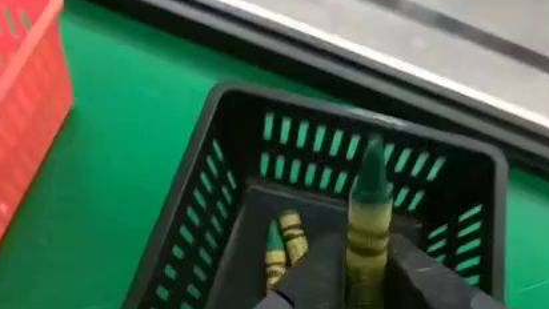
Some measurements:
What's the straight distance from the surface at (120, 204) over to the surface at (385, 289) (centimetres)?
approximately 14.0 cm
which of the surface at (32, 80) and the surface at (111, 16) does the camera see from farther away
the surface at (111, 16)
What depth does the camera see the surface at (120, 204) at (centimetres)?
approximately 20.0 cm
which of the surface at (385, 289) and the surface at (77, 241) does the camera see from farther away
the surface at (77, 241)
